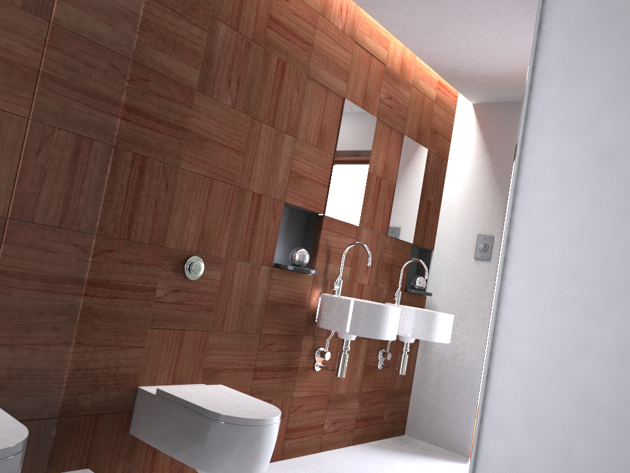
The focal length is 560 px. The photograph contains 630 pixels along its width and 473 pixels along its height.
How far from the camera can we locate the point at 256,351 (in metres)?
1.40

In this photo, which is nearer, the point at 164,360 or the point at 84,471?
the point at 164,360

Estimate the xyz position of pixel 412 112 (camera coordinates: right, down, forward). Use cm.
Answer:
(21, -27, 123)

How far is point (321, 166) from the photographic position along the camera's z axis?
4.50ft

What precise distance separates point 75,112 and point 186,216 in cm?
58

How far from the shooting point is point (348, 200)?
51.3 inches

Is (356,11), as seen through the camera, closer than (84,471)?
Yes

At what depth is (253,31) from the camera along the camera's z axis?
162cm

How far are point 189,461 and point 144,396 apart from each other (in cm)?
26

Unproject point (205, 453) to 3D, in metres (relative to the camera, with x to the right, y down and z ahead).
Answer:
(-0.28, 0.56, 1.45)

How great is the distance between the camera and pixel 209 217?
160cm

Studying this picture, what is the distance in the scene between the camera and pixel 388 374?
1163 millimetres

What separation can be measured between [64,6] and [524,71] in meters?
1.47

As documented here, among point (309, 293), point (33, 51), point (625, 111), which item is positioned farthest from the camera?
point (33, 51)

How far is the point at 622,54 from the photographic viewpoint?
3.29ft

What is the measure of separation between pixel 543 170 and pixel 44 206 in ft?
4.95

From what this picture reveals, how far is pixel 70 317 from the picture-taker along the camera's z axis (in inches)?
75.4

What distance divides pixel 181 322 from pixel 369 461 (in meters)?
0.70

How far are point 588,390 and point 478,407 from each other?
19 centimetres

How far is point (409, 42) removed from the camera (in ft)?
4.17

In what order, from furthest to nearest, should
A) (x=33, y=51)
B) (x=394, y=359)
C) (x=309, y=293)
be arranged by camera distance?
(x=33, y=51) → (x=309, y=293) → (x=394, y=359)

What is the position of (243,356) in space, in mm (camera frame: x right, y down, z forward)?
(-180, 304, 1425)
